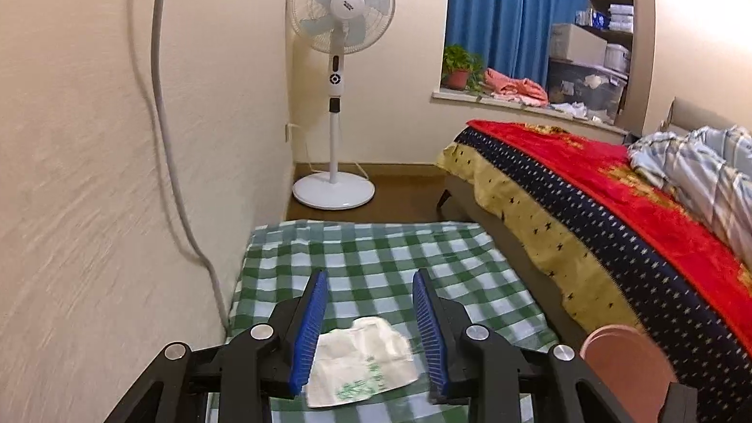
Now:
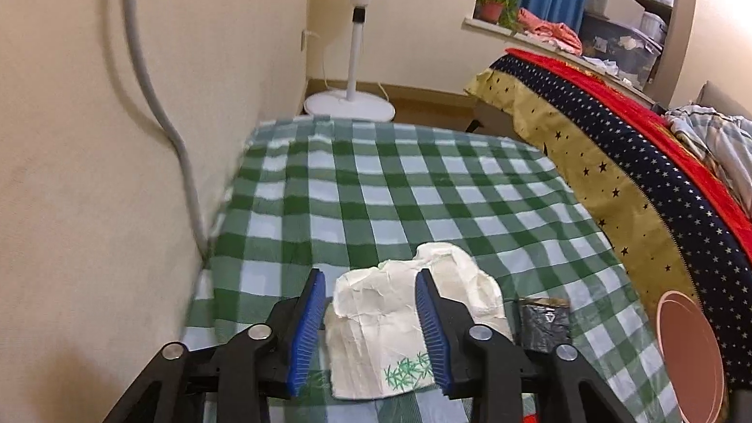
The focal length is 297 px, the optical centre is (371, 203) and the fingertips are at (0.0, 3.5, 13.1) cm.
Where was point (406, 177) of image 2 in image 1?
[362, 267]
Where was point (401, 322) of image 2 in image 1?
[343, 363]
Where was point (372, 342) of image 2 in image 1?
[327, 374]
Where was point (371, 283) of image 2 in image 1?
[325, 342]
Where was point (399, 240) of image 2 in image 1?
[352, 314]
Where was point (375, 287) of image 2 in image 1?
[327, 344]
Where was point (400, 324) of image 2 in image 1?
[342, 364]
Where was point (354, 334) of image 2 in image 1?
[317, 370]
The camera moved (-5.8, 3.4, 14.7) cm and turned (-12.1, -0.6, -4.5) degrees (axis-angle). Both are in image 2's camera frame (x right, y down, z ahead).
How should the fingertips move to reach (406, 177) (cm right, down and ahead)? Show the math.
Same point in image 1: (362, 267)
Lens distortion: small
Without the rotation = (362, 267) rotated by (12.1, 0.6, 4.5) degrees = (363, 203)
Parallax in x = 363 - 406 = -43 px
Pixels from centre = 363 - 371 = -8 px
Depth = (focal length · move right - pixels from centre · move ahead) / parallax = (297 · (-5.8) - (-8) · 14.7) / (-43) = (-1722.6 - (-117.6)) / (-43) = -1605 / (-43) = 37.3 cm
Right of the camera = (x - centre x) · depth / focal length = (406 - 371) · 37.3 / 297 = 4.4 cm
Down from the camera = (y - centre y) · depth / focal length = (177 - 203) · 37.3 / 297 = -3.3 cm
Offset = (right, down, depth) - fingertips = (4.4, -3.3, 37.3) - (0.0, 3.5, 13.1) = (4.4, -6.8, 24.2) cm
Between the fingers? no
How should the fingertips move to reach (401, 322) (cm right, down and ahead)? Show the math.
Same point in image 1: (343, 363)
Lens distortion: too large to triangulate
Depth ≈ 17.5 cm
Right of the camera ≈ 1.8 cm
Down from the camera ≈ 7.5 cm
Offset = (right, down, depth) - fingertips = (1.8, 7.5, 17.5) - (0.0, 3.5, 13.1) = (1.8, 4.0, 4.4) cm
Between the fingers? no
